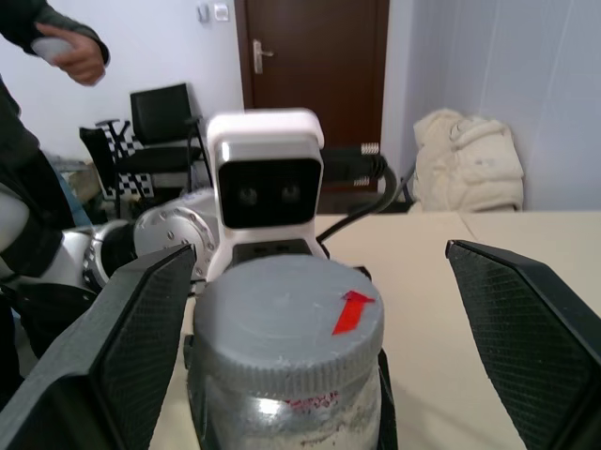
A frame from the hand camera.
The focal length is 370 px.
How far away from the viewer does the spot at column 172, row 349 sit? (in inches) approx. 3.2 inches
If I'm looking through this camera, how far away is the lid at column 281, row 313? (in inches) approx. 3.4 inches
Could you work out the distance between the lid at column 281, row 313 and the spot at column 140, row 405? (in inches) approx. 1.3 inches
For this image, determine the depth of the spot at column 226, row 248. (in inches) approx. 6.8 inches
